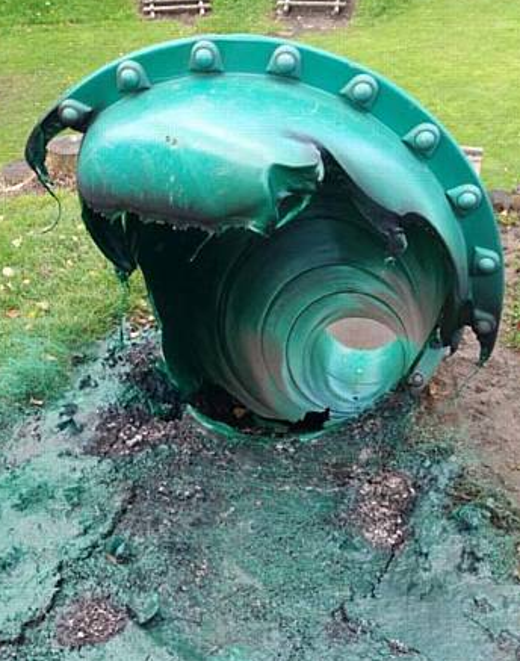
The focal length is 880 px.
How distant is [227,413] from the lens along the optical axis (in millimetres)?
4312

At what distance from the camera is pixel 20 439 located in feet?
13.7

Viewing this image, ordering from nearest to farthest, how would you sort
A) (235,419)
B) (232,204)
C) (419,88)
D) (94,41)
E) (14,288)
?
(232,204), (235,419), (14,288), (419,88), (94,41)

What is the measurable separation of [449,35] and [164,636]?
1241 centimetres

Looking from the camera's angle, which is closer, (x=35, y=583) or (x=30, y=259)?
(x=35, y=583)

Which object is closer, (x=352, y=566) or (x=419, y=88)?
(x=352, y=566)

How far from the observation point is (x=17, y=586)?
3314mm

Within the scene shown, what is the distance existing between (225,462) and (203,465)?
4.0 inches

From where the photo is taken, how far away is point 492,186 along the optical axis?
806 cm

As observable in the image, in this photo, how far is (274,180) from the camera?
2320 millimetres

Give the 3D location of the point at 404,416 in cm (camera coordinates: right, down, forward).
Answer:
(68, 40, 412)

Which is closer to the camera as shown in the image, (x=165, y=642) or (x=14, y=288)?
(x=165, y=642)

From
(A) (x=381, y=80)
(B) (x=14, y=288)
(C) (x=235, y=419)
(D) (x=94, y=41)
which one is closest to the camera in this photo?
(A) (x=381, y=80)

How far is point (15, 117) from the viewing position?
1164 cm

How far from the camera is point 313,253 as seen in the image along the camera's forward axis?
11.9ft

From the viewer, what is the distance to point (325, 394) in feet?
13.8

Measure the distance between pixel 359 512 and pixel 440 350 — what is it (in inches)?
29.8

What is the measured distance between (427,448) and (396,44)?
419 inches

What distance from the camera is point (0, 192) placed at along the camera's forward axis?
309 inches

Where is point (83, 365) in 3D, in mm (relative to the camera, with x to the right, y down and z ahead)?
(-954, 189, 4748)

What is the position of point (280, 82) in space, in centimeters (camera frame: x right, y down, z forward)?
(6, -77, 281)

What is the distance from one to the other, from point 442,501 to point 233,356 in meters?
1.14

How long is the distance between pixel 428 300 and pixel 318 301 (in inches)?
23.4
